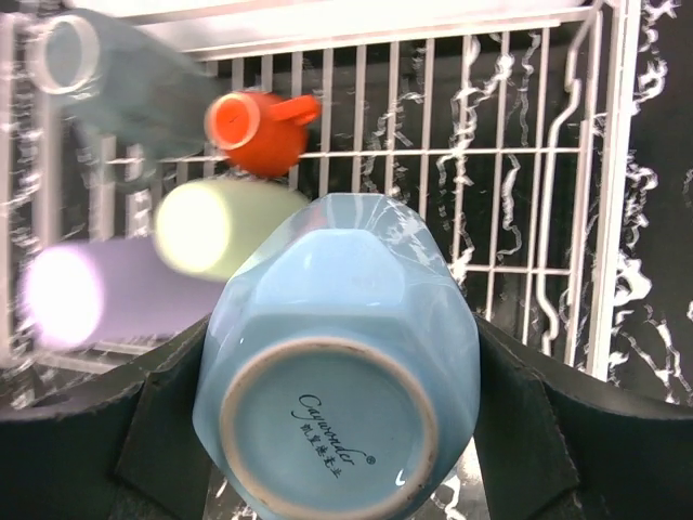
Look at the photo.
Going straight from the light blue mug located at 336,412 to the orange mug located at 258,127 covers twenty-four centimetres.
